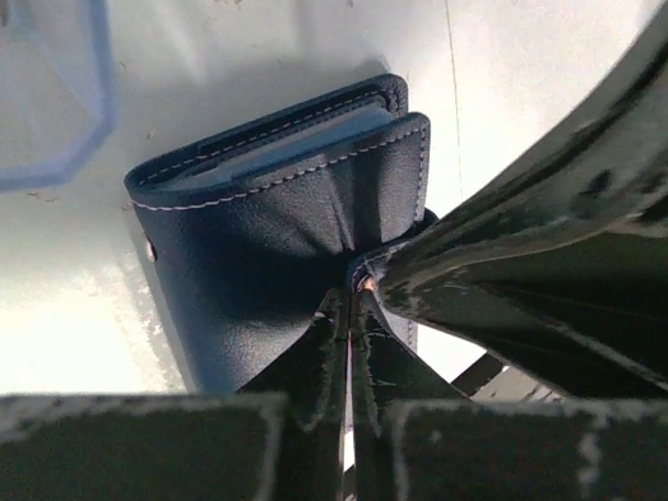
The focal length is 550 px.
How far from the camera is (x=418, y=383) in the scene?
84 millimetres

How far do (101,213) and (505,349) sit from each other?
98mm

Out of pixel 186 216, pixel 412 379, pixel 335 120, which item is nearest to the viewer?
pixel 412 379

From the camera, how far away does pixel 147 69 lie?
109mm

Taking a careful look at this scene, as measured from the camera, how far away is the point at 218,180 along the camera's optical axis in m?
0.114

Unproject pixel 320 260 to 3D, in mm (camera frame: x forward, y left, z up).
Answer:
(138, 3, -2)

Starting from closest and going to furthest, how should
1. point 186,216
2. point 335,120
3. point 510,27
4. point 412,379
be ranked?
1. point 412,379
2. point 186,216
3. point 335,120
4. point 510,27

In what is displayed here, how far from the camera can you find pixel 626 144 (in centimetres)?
8.0

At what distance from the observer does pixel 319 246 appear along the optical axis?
0.136m

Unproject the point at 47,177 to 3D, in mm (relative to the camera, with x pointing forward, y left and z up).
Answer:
(109, 56, 14)

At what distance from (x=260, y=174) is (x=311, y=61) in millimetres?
33

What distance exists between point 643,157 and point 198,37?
0.085 meters

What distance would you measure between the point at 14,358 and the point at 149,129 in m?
0.059

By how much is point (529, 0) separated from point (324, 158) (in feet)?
0.292

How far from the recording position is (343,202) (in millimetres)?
133

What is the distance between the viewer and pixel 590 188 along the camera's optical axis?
85 mm

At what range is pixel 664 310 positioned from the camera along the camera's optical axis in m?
0.100

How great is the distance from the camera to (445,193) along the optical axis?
0.182 m

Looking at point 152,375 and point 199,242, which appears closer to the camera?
point 199,242

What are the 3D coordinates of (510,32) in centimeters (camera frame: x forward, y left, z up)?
(16.1, -5.3, 6.6)

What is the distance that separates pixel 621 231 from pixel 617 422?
0.056 m

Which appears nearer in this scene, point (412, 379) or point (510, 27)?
point (412, 379)

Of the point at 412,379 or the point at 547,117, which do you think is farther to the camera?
the point at 547,117
